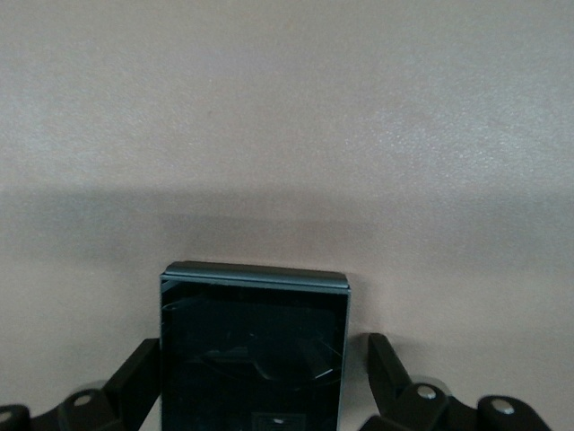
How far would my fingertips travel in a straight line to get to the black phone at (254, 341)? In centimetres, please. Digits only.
3.7
